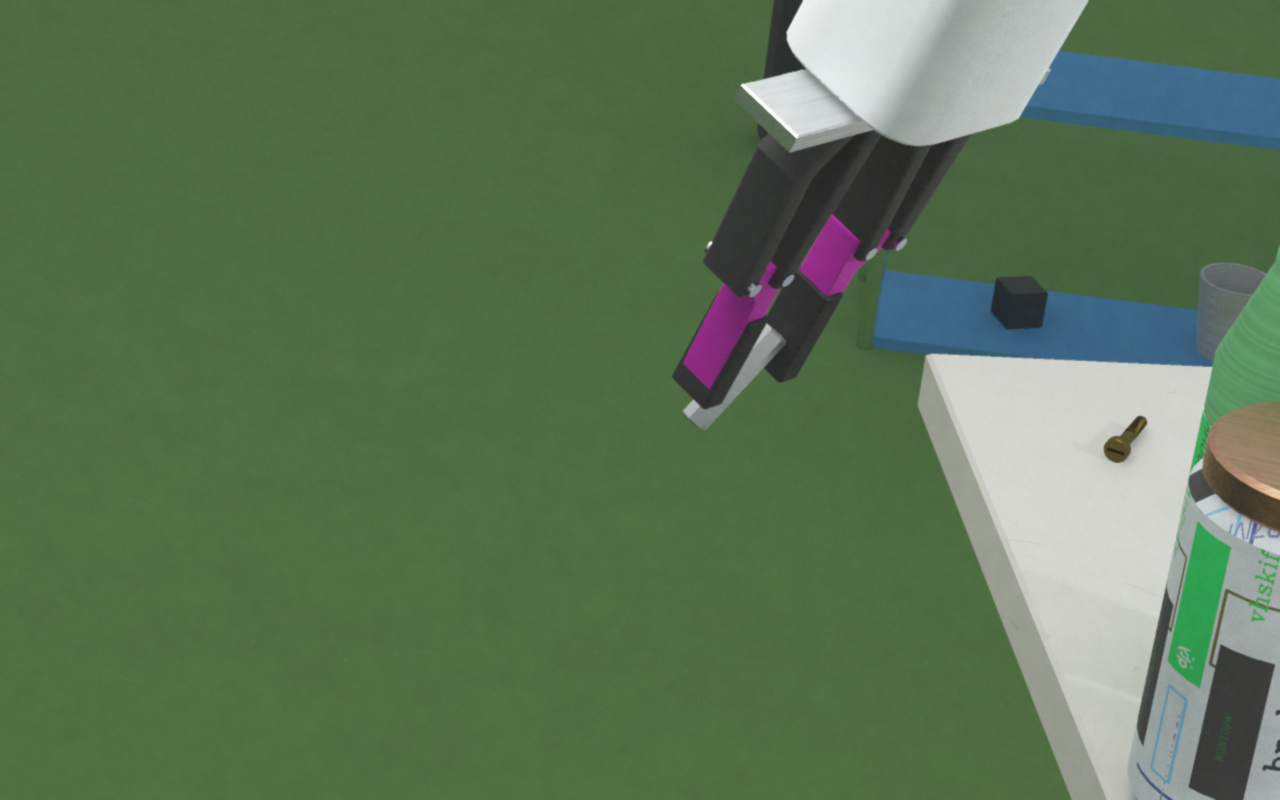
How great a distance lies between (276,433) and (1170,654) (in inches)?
68.37

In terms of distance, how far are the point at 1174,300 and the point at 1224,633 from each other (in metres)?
2.175

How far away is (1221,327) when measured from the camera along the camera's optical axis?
119.51 inches

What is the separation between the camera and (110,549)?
2548 millimetres

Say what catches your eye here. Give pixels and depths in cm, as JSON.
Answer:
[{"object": "bolt", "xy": [1122, 443], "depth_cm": 135.7}]

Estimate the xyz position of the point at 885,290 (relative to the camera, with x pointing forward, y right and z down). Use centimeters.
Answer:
(312.3, 24.5, -10.9)

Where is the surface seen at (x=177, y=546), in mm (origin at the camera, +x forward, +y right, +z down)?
(2563, -380, 120)

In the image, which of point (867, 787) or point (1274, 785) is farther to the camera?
point (867, 787)

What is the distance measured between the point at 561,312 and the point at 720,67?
0.715 meters

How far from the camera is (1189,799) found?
3.597ft

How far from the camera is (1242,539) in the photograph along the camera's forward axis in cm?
104.9

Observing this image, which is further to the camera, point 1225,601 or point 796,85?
point 1225,601

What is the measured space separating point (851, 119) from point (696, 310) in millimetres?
2208

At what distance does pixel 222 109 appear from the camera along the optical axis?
3.384m

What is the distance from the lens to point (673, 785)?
2333 mm

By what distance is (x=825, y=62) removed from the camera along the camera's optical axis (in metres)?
0.859

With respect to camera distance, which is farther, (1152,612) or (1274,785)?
(1152,612)

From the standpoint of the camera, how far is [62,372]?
2.810 meters
